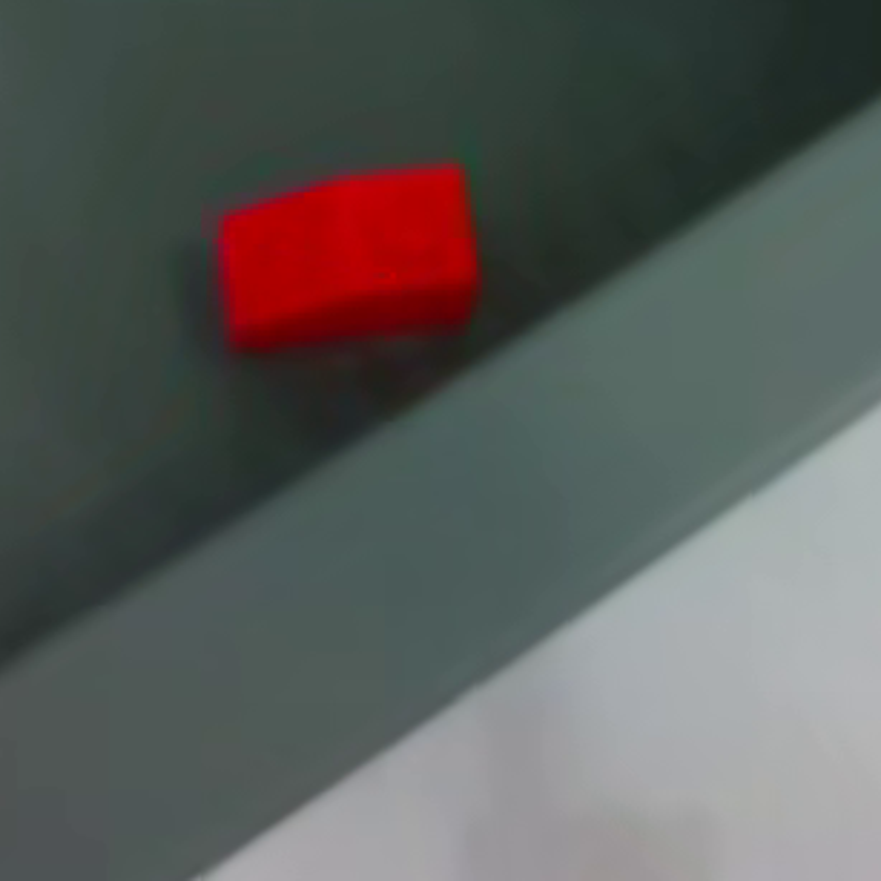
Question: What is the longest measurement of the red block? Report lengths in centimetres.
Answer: 3.3

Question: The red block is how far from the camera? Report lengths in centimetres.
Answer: 21.6

